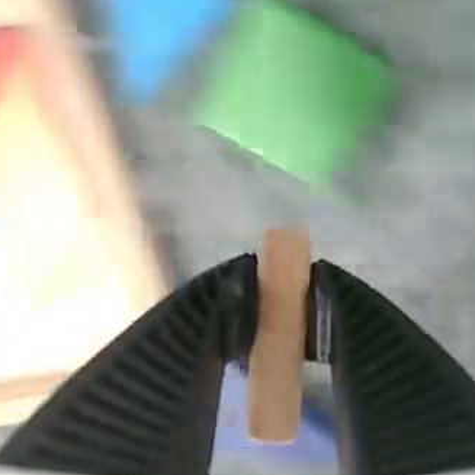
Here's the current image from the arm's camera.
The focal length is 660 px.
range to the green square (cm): 15.5
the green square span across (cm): 4.0
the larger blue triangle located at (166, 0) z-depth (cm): 14.5
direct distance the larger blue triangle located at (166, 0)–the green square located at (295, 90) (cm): 3.5
